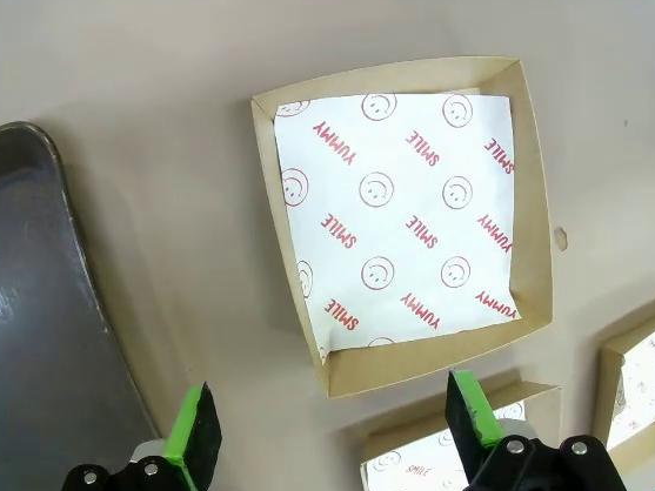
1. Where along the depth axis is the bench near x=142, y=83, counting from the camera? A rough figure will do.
19 centimetres
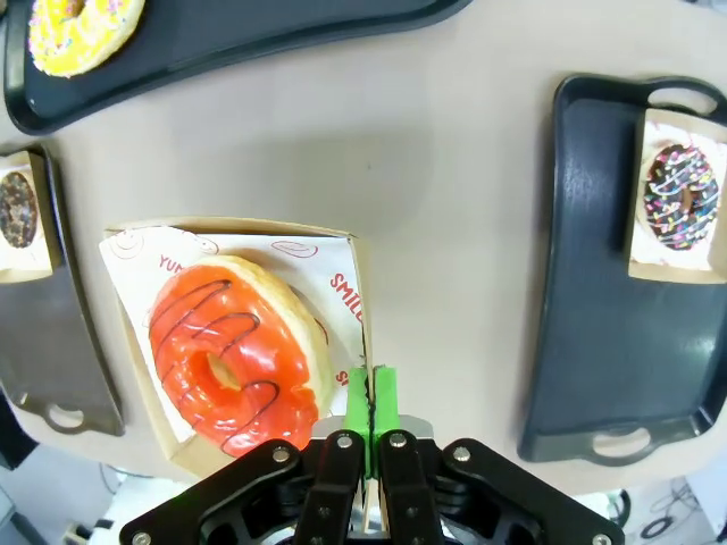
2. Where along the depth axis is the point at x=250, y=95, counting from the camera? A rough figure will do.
32 centimetres
